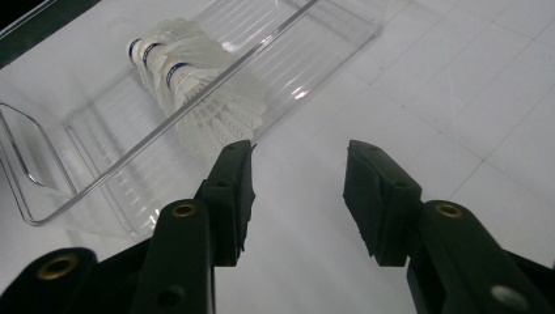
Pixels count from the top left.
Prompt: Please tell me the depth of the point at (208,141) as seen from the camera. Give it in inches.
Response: 8.5in.

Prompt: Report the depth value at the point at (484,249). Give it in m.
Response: 0.057m.

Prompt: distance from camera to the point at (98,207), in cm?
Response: 21.6cm.

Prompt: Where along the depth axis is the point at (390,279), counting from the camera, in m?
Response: 0.160m.

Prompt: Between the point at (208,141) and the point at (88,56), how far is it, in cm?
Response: 18.2cm.

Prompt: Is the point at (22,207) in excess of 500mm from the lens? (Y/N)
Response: N.

